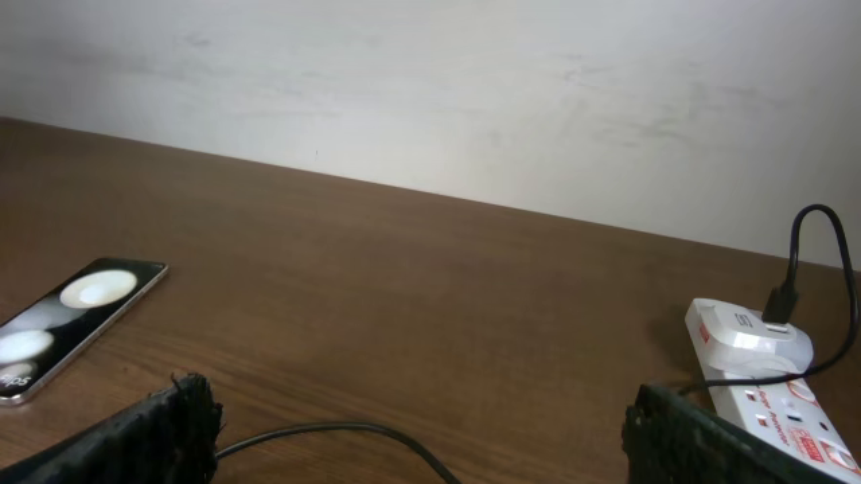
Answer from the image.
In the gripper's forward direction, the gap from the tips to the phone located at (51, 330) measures 20 centimeters.
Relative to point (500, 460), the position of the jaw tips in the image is higher.
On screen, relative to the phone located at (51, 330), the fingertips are lower.
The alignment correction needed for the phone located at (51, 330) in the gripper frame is 29 centimeters left and 13 centimeters down.
